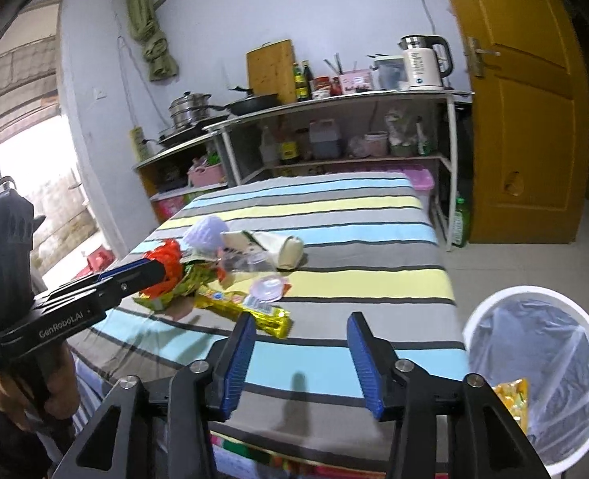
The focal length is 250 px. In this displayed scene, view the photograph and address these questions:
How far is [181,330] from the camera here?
24.0 centimetres

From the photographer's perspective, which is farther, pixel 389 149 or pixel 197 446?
pixel 389 149

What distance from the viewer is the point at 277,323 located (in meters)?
0.211

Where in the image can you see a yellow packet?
(510, 397)

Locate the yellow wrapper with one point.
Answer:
[245, 309]

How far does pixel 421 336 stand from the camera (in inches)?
6.81

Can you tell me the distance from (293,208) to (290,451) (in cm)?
40.1

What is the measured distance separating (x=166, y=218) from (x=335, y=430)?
5.645 ft

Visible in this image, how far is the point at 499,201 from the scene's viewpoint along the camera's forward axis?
2.822ft

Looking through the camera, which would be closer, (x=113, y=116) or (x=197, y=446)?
(x=197, y=446)

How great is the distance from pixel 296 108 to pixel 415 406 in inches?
44.51

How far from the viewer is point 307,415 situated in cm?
13.9

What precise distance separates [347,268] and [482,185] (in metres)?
1.024

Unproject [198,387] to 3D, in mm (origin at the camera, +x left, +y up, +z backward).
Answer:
(31, -47, -64)

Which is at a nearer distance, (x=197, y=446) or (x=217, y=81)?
(x=197, y=446)

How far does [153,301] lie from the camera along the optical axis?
0.860ft

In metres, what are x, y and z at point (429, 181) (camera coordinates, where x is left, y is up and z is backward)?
(-0.596, 0.268, -0.962)

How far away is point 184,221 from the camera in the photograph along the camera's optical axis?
0.550m

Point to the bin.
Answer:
(542, 373)

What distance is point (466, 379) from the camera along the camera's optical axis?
0.200 feet
